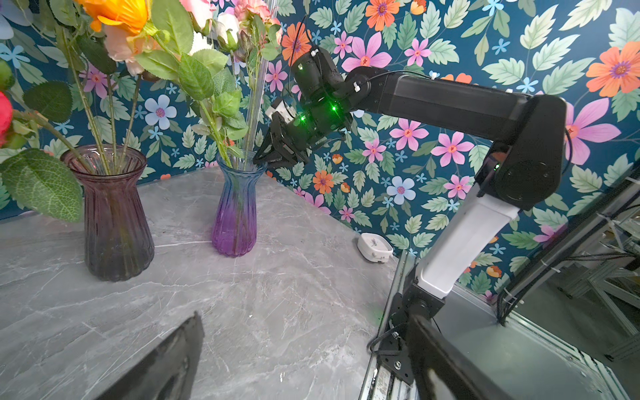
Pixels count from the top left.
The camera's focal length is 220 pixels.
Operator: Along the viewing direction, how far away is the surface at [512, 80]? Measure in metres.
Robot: 0.527 m
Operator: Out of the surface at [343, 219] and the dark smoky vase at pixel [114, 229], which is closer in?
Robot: the dark smoky vase at pixel [114, 229]
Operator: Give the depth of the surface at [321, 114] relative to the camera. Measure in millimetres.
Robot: 385 mm
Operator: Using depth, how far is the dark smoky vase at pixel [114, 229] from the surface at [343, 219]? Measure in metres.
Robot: 0.703 m
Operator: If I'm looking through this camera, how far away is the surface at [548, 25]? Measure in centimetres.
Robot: 47.2 cm
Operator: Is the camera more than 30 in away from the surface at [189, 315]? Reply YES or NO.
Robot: NO
